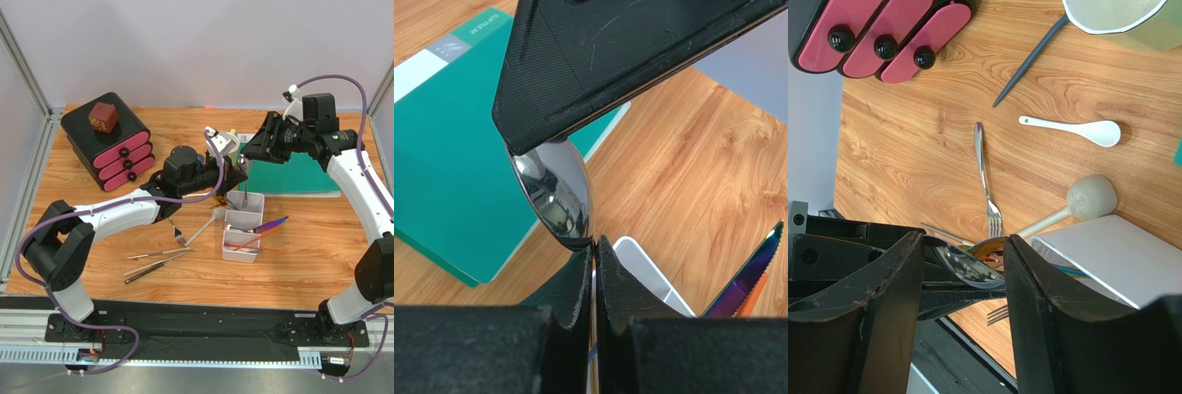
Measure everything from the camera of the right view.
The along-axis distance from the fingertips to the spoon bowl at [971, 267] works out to 11 mm.
